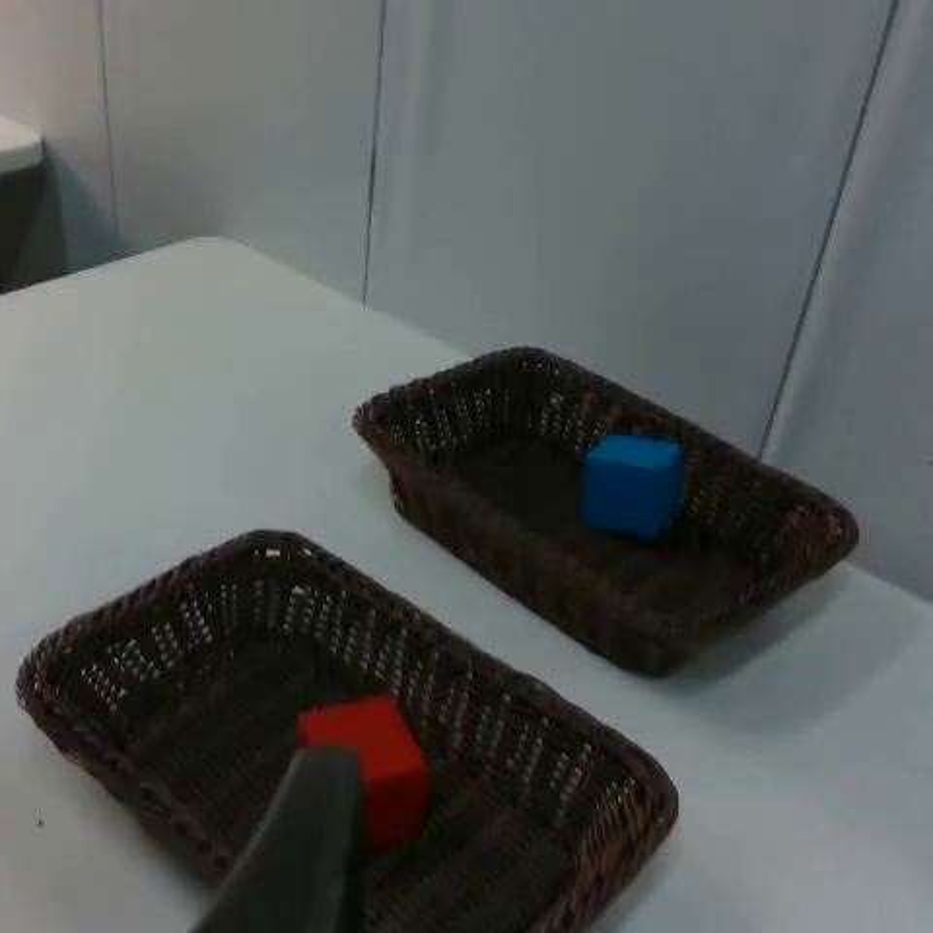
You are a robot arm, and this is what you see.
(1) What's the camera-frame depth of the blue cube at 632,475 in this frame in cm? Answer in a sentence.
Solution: It's about 75.7 cm away.
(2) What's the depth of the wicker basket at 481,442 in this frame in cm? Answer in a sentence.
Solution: It's about 86.8 cm away.
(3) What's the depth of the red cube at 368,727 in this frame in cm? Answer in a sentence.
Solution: It's about 56.9 cm away.
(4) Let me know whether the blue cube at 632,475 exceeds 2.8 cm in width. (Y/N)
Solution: Y.
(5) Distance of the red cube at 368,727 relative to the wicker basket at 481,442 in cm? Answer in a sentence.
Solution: It comes to 34.7 cm.
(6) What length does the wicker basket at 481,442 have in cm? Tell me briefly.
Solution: Estimated 28.8 cm.
